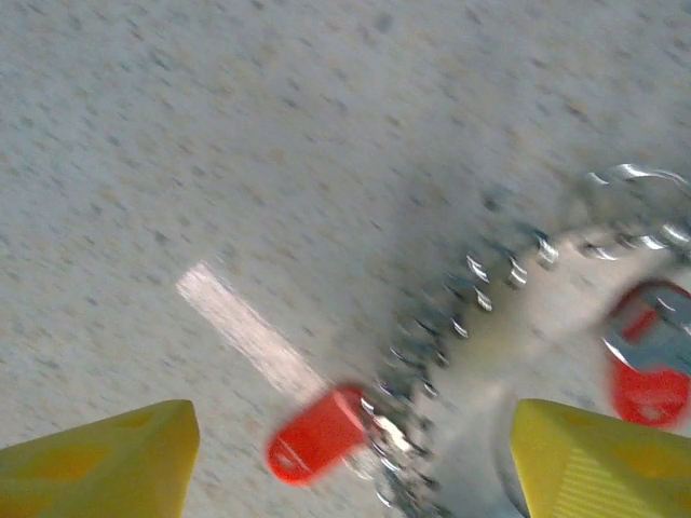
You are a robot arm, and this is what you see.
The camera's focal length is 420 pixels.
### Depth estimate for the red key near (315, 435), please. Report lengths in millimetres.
The depth is 152 millimetres.

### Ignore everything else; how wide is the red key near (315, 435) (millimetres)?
Somewhere near 23 millimetres.

